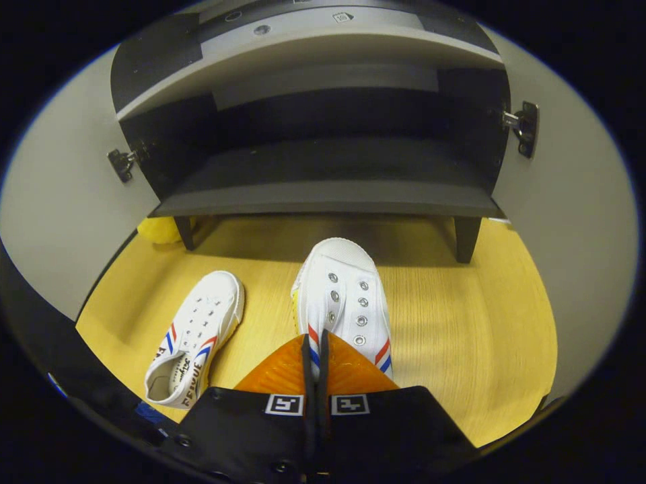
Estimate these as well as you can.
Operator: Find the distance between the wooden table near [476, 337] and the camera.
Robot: ~18.3 cm
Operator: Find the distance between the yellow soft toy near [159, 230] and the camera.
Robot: ~31.8 cm
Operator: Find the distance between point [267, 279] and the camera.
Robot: ~28.5 cm
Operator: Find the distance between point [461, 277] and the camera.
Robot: ~24.9 cm
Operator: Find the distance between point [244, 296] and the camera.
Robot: ~26.7 cm
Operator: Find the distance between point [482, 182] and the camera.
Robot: ~19.7 cm
